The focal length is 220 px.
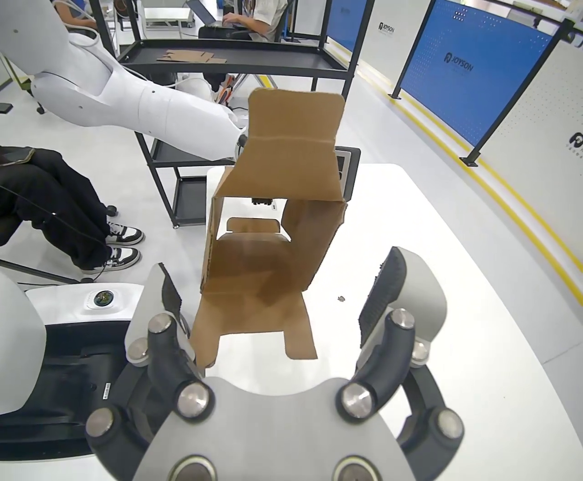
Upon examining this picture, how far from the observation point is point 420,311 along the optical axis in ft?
0.259

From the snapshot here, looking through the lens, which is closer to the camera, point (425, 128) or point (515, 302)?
point (515, 302)

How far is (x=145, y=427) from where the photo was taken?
0.066 metres

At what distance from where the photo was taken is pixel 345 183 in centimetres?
26.1

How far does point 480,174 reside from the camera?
5.807 feet

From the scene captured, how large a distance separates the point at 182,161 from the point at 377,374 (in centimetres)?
101.0

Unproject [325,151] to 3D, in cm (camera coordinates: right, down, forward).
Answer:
(2.2, -4.0, 10.2)

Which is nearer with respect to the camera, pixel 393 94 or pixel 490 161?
pixel 490 161

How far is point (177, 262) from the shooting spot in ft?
3.205

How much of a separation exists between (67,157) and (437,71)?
10.509 ft

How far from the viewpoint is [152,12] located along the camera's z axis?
2.025 metres

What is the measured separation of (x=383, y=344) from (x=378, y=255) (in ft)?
1.454

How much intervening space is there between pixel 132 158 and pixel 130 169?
12.2cm

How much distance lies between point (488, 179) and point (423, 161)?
1.839ft

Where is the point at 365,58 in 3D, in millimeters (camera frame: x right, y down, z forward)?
(1201, -2486, 2848)

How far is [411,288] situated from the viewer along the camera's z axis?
8.1 cm

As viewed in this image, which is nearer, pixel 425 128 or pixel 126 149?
pixel 126 149

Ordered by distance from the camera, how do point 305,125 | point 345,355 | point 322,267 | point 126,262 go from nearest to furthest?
point 305,125, point 345,355, point 322,267, point 126,262

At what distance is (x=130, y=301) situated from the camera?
58.9 centimetres

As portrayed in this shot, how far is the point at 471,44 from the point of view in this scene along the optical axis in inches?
64.18

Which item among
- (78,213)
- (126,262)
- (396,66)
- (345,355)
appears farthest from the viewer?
(396,66)

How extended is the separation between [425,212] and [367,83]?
319.4 centimetres

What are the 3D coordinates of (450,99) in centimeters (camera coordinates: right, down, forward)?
(164.4, -132.5, 193.6)
